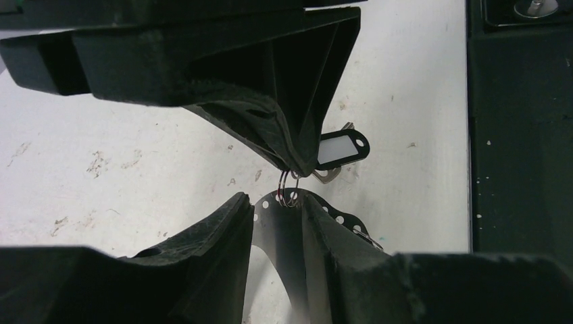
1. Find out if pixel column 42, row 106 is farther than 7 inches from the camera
yes
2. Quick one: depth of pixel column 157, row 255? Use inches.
Its depth is about 3 inches.
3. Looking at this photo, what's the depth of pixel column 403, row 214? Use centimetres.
Its depth is about 20 centimetres.
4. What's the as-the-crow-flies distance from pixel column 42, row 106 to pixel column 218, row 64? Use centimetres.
My estimate is 48 centimetres.
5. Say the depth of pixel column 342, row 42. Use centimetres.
It's roughly 12 centimetres from the lens.
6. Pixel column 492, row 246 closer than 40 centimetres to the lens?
yes
